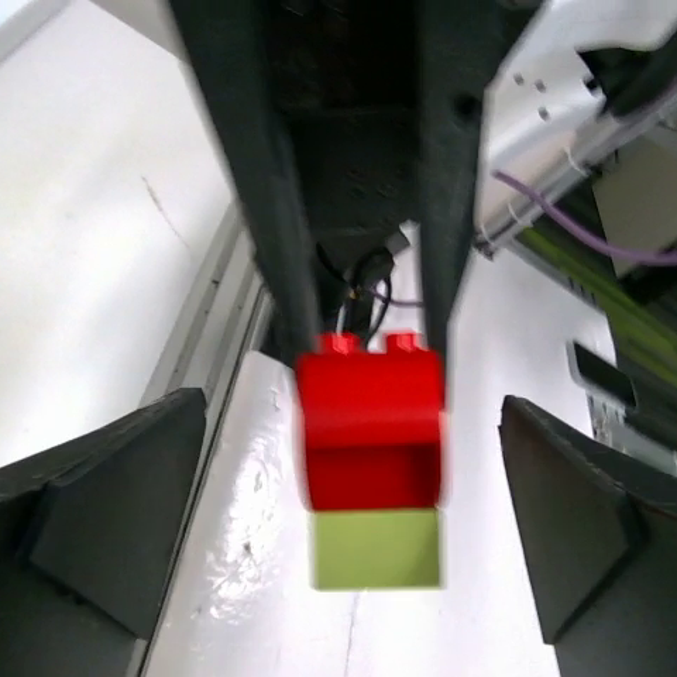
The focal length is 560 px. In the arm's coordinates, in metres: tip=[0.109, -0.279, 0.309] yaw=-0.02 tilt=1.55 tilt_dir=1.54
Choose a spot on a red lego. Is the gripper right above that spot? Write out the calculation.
Red lego: at (371, 423)
Where the gripper would land: (348, 405)
Offset right in the picture: about -0.007 m, ignoring height (the point only appears right of the landing spot because of the viewpoint)
Offset up in the picture: about -0.018 m
Picture right, in the arm's axes = (cos(yaw), sin(yaw)) = (cos(-0.02), sin(-0.02)) = (1.000, -0.020)
Picture up, in the arm's axes = (-sin(yaw), cos(yaw)) = (0.020, 1.000)
Move = offset right * picture right + offset up * picture up = -0.007 * (1.000, -0.020) + (-0.018) * (0.020, 1.000) = (-0.007, -0.018) m
New position = tip + move = (0.109, -0.279) + (-0.007, -0.018) = (0.102, -0.297) m
Distance to move = sqrt((-0.007)^2 + (-0.018)^2) = 0.019 m
Lined up (within 0.02 m)? 0.019 < 0.02, so yes
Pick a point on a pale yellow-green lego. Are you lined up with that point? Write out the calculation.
Pale yellow-green lego: at (374, 550)
Where the gripper would land: (348, 405)
Offset right in the picture: about 0.008 m
Offset up in the picture: about -0.038 m
Picture right, in the arm's axes = (cos(yaw), sin(yaw)) = (cos(-0.02), sin(-0.02)) = (1.000, -0.020)
Picture up, in the arm's axes = (-sin(yaw), cos(yaw)) = (0.020, 1.000)
Move = offset right * picture right + offset up * picture up = 0.008 * (1.000, -0.020) + (-0.038) * (0.020, 1.000) = (0.007, -0.038) m
New position = tip + move = (0.109, -0.279) + (0.007, -0.038) = (0.116, -0.317) m
Distance to move = sqrt(0.007^2 + (-0.038)^2) = 0.039 m
Lined up (within 0.02 m)? 0.039 >= 0.02, so no
